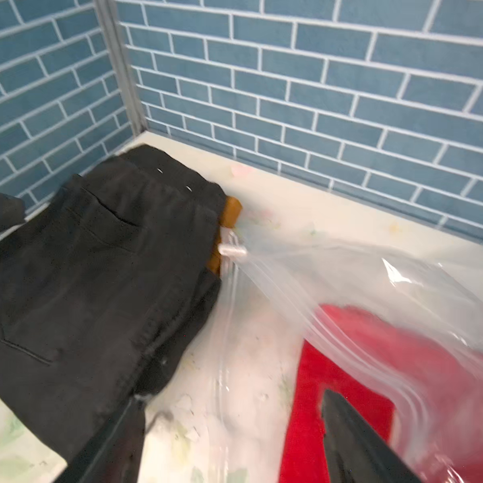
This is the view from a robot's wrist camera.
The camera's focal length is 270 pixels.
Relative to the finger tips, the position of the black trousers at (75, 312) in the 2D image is higher.
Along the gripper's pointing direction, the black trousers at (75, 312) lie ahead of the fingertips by 6.0 inches.
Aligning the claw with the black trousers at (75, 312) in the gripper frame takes 6.0 inches left and 3.4 inches down.
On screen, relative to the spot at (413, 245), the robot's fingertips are lower.
